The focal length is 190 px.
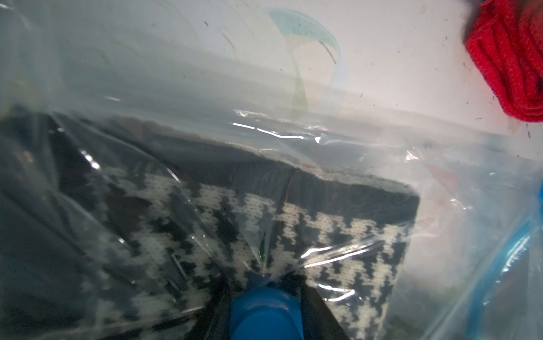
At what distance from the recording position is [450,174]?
0.577 ft

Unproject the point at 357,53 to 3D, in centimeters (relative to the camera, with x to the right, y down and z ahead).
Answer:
(6.6, -8.4, 14.0)

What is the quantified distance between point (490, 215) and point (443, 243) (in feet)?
0.247

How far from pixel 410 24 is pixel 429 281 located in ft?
0.680

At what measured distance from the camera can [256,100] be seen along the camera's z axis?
0.385 ft

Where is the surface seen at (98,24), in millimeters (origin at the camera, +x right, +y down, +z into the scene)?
(-82, -69, 92)

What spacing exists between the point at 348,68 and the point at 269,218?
117 mm

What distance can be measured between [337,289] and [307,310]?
0.103 ft

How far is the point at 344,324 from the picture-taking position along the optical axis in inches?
4.22

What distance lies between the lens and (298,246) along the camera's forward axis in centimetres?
9.9

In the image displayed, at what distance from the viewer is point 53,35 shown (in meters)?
0.087

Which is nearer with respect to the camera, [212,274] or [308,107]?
[212,274]

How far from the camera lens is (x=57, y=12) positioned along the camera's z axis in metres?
0.087

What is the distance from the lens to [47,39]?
8.6cm

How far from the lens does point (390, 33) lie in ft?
0.488

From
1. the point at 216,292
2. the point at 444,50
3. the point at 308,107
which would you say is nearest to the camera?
the point at 216,292

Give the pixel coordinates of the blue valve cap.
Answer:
(266, 312)
